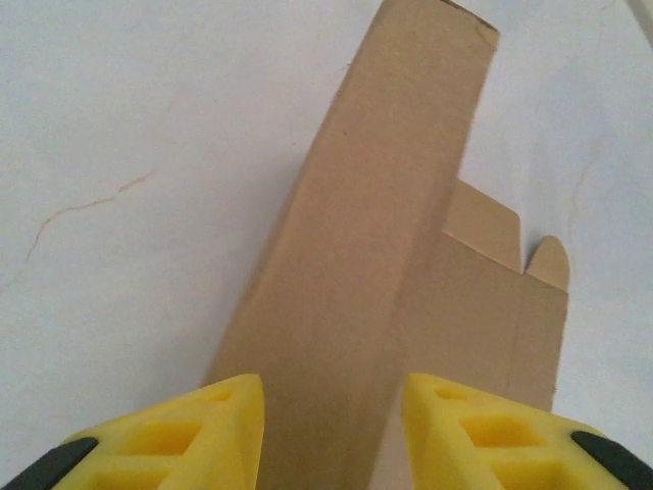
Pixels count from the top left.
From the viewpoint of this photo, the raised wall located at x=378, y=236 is 13.2 centimetres away.
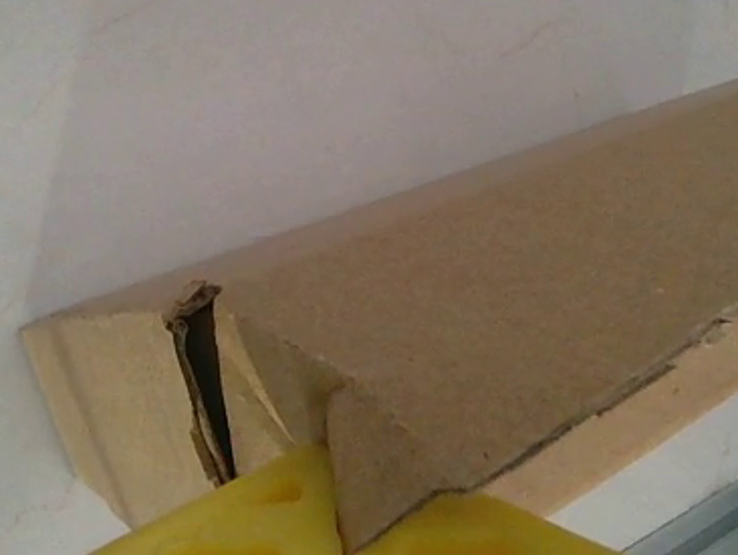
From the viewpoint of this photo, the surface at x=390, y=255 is 11.2 centimetres away.
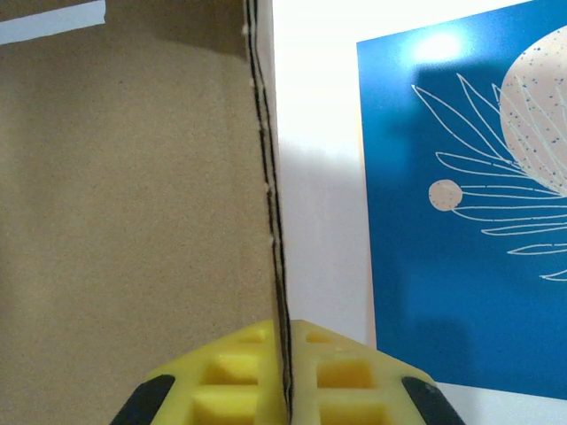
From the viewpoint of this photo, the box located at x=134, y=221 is 12.0 centimetres away.
